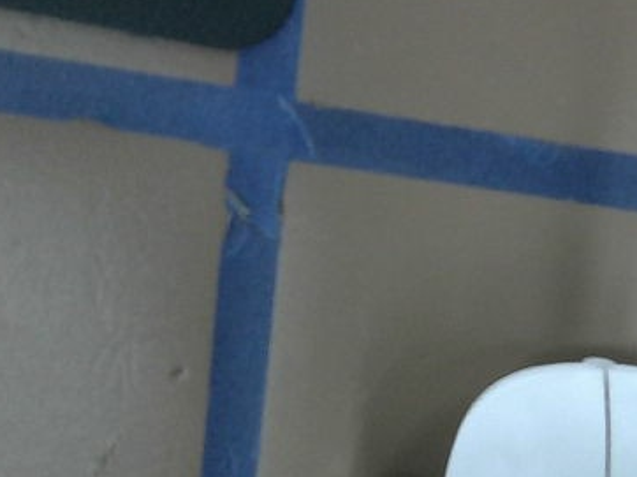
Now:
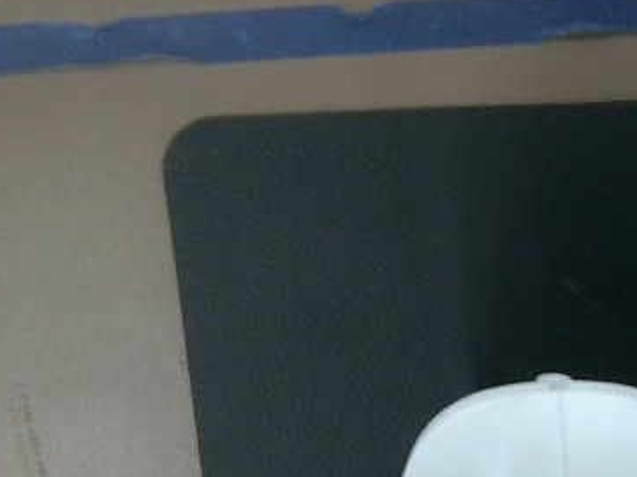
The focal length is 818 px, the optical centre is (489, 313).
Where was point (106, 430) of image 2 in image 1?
out of view
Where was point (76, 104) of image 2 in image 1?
out of view
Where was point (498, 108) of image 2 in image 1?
out of view
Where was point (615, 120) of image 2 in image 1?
out of view
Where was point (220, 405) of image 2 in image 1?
out of view
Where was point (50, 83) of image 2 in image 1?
out of view
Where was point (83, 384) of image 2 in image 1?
out of view
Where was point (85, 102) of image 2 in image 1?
out of view
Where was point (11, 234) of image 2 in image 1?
out of view
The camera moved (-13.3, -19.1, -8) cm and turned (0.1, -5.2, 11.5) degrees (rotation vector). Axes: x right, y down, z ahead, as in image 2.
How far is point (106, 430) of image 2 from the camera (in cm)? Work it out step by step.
Match in image 1: out of view, so can't triangulate
Depth by eye ≈ 18.1 cm
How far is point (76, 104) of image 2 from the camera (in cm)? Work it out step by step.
Match in image 1: out of view, so can't triangulate
Depth by eye ≈ 16.7 cm
